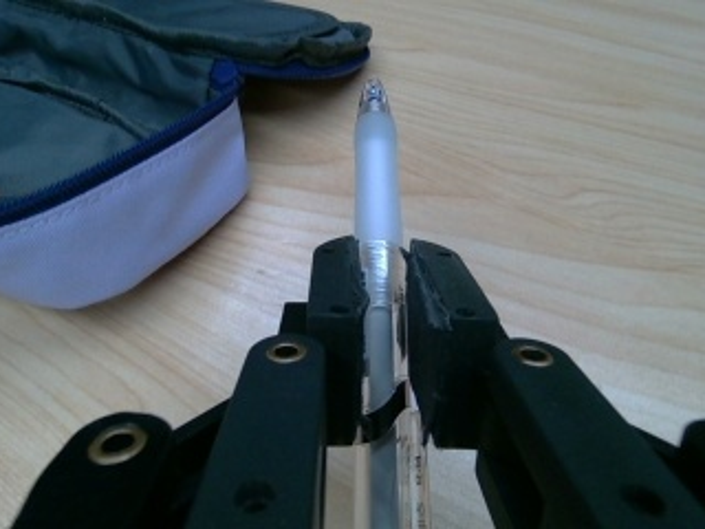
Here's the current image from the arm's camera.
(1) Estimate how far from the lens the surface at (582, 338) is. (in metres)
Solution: 0.161 m
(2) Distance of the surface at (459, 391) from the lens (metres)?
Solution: 0.078 m
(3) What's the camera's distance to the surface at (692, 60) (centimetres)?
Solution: 25.9 cm
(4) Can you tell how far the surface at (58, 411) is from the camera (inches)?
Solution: 5.7 in
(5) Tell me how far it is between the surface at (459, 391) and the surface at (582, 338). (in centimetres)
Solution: 10.2 cm
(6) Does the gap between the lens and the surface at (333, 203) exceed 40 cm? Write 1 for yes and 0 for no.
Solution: 0
